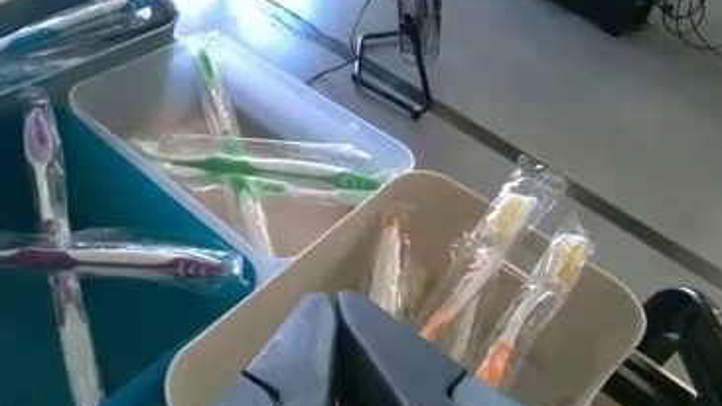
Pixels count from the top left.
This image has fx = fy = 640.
**Question:** How far does the cream bin at x=486, y=294 lie from the point of view of this shot?
**Answer:** 31.2 centimetres.

**Question:** Tell me if the point at x=4, y=64 is beyond 26 centimetres from the camera.
**Answer:** Yes.

**Question:** What's the depth to the point at x=693, y=278?
**Answer:** 174.5 centimetres.

**Question:** How far away from the viewer does the point at x=24, y=202 sit?
**Answer:** 36.2 centimetres.

**Question:** dist the point at x=693, y=278 to the point at x=24, y=202?
**Answer:** 174.5 centimetres.

